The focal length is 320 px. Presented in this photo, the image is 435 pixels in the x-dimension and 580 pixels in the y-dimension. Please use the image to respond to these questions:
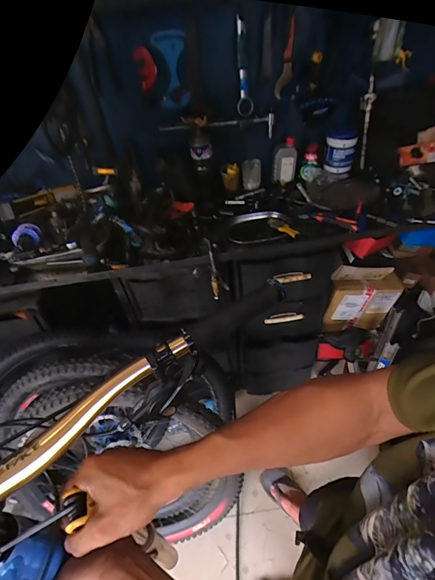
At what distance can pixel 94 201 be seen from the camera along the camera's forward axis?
1043mm

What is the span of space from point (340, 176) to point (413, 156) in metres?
0.297

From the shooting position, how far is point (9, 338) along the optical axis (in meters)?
1.115

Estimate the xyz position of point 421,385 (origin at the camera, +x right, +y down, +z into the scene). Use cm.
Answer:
(18.0, 8.4, 28.5)

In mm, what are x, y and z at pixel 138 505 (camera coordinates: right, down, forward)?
(-77, 209, 314)

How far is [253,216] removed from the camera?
3.447 ft

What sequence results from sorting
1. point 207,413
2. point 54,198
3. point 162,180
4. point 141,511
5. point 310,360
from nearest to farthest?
1. point 141,511
2. point 207,413
3. point 54,198
4. point 162,180
5. point 310,360

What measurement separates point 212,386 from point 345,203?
2.557 ft

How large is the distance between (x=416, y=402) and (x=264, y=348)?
1043 millimetres

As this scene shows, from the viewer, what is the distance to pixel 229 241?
3.182 ft

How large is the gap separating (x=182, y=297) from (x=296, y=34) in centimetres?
85.3

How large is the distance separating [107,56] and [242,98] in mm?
416

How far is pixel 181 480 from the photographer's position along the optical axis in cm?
32.4

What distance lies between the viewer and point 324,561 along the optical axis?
0.420 metres

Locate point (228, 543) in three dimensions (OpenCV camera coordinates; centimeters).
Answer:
(3.9, 90.9, 116.2)

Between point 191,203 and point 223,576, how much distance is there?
49.53 inches

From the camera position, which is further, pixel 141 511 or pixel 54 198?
pixel 54 198

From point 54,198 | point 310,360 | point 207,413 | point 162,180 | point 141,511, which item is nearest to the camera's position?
point 141,511

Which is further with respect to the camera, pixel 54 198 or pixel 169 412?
pixel 54 198

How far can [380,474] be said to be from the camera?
1.221 feet

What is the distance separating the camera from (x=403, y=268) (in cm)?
141.6

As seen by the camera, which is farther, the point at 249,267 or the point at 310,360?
the point at 310,360

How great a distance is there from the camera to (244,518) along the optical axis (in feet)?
4.010
